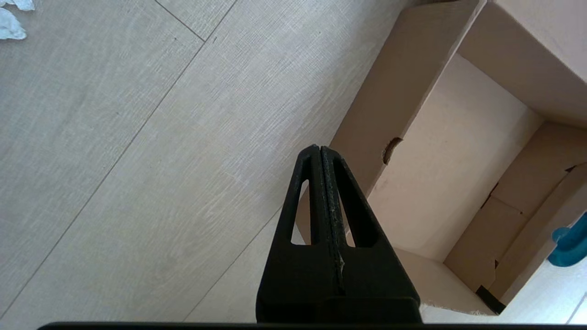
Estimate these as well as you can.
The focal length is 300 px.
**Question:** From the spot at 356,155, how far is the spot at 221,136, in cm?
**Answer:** 15.6 cm

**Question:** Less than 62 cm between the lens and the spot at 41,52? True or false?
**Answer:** true

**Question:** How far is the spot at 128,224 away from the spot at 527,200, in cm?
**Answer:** 52.9 cm

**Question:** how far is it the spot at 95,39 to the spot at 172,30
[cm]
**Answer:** 7.3 cm

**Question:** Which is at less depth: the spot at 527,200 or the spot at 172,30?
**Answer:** the spot at 172,30

